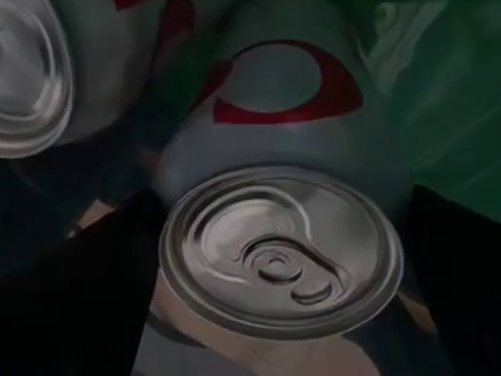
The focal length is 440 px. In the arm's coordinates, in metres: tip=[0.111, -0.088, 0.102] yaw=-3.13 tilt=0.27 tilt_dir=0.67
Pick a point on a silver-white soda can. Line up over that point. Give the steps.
Silver-white soda can: at (282, 247)
Going straight down, the gripper lands at: (276, 212)
Gap right in the image ≈ 0.003 m
Gap up in the image ≈ 0.001 m
Image right, in the arm's axes = (cos(yaw), sin(yaw)) = (cos(-3.13), sin(-3.13)) = (-1.000, -0.012)
Image up, in the arm's axes = (-sin(yaw), cos(yaw)) = (0.012, -1.000)
Move = gap right * image right + gap up * image up = 0.003 * (-1.000, -0.012) + 0.001 * (0.012, -1.000) = (-0.003, -0.001) m
Target = tip + move = (0.111, -0.088) + (-0.003, -0.001) = (0.108, -0.089) m
Distance to move = sqrt((-0.003)^2 + (-0.001)^2) = 0.003 m
Already lined up (within 0.02 m)? 0.003 < 0.02, so yes
